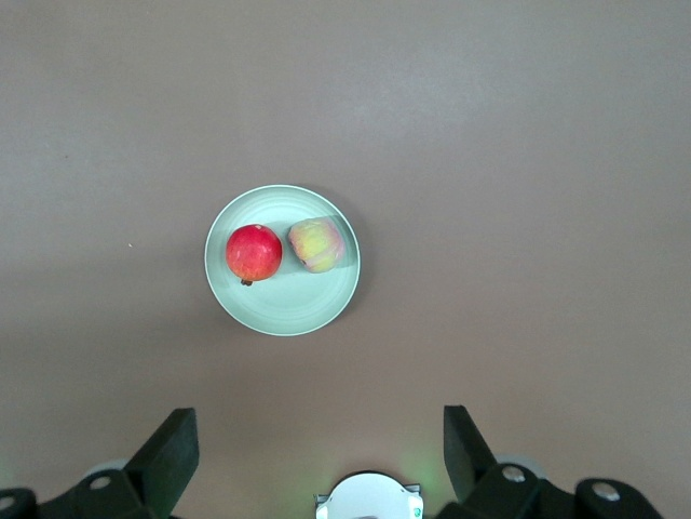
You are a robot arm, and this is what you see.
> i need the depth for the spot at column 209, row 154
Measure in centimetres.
59.4 centimetres
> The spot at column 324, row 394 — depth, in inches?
27.0 inches
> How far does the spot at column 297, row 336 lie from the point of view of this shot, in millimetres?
663 millimetres
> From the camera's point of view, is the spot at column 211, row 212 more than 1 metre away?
No
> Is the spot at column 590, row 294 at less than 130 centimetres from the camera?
Yes
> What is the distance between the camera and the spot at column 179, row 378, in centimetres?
68.2 centimetres
